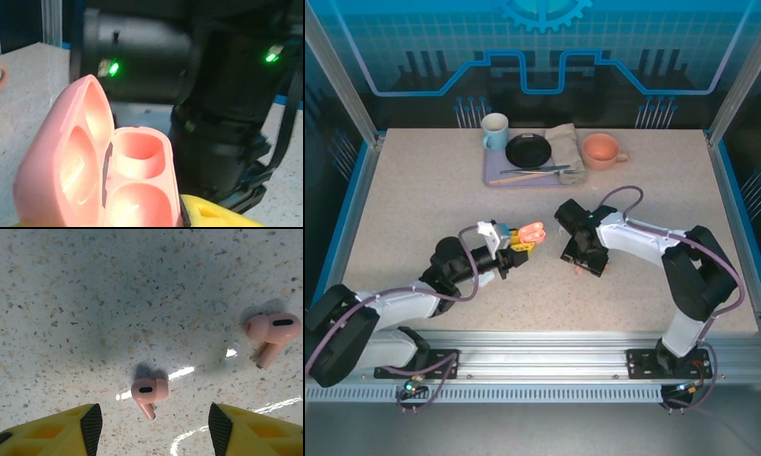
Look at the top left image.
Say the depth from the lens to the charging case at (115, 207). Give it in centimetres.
The camera is 7.7 centimetres from the charging case at (115, 207).
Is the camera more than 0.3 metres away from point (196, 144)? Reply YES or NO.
NO
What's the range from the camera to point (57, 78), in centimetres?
Point (57, 78) sits about 63.5 centimetres away.
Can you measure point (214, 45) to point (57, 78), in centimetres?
It comes to 51.8 centimetres.
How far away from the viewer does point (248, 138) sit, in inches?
Maybe 7.6 inches.
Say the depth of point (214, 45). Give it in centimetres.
17.1 centimetres or so.
